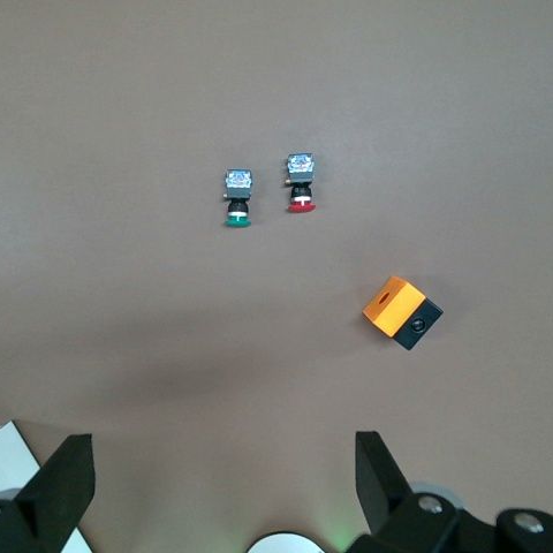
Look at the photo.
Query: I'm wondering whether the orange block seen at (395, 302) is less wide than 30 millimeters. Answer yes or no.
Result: No.
